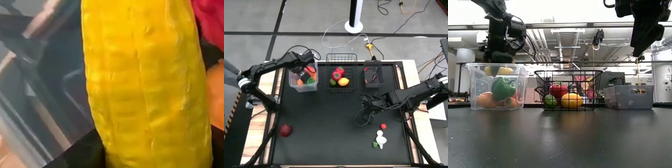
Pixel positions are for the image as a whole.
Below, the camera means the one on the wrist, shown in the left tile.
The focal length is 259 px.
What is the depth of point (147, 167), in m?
0.08
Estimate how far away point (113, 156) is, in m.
0.08
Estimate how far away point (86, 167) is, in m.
0.07
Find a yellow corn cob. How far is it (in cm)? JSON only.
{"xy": [143, 80], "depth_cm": 7.2}
